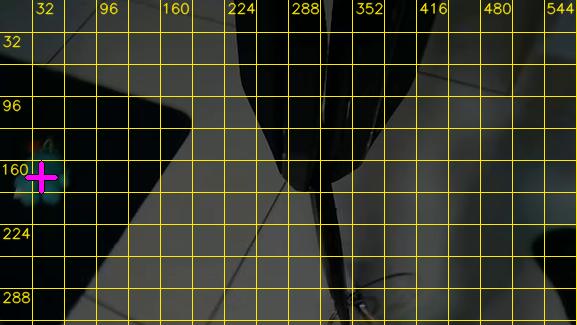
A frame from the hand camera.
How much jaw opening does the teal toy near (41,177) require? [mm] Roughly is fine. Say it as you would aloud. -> Ninety-two millimetres.
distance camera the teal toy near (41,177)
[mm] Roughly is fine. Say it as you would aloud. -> Seven hundred seventy-seven millimetres.
